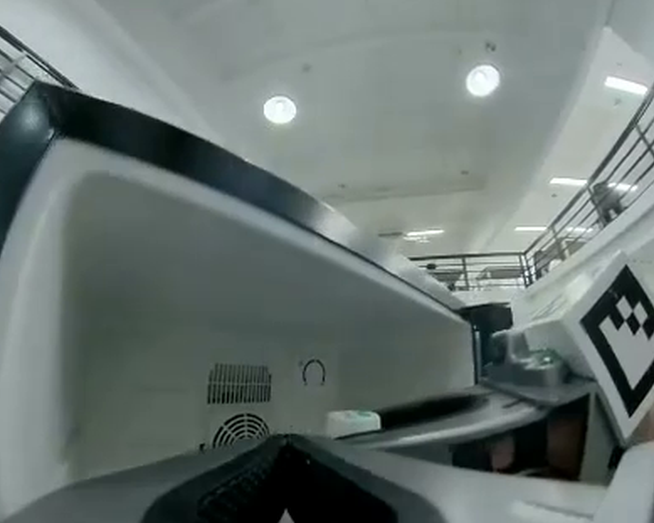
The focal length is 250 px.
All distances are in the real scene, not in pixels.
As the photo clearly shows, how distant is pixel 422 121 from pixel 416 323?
603.0 centimetres

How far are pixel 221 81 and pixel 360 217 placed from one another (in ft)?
17.470

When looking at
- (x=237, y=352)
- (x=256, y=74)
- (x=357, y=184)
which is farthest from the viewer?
(x=357, y=184)

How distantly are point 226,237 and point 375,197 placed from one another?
7.502 metres

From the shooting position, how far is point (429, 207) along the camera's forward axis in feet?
24.423

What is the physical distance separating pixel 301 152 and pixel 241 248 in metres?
6.306

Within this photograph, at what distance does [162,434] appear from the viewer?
0.183 meters

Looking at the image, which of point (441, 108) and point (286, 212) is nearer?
point (286, 212)

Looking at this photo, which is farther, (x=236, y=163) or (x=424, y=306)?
(x=424, y=306)

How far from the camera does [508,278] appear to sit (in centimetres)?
582.0

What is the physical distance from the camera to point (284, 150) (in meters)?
5.764

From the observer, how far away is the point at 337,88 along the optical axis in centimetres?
453.8

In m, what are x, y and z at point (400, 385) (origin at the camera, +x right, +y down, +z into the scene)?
(0.107, 0.168, 0.321)

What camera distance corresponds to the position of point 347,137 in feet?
18.113

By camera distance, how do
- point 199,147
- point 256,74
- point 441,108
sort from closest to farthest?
point 199,147 < point 256,74 < point 441,108

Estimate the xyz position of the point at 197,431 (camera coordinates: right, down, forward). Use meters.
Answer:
(-0.138, 0.183, 0.210)

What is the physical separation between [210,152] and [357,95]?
220.99 inches

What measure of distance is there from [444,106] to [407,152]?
4.397ft

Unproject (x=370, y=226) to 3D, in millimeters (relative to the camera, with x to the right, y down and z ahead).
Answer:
(1422, -1160, 8389)

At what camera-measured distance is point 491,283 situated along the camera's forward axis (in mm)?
6002

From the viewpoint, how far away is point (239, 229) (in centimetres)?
10.0

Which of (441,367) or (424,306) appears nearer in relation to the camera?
(424,306)

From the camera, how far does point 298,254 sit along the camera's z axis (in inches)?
4.79
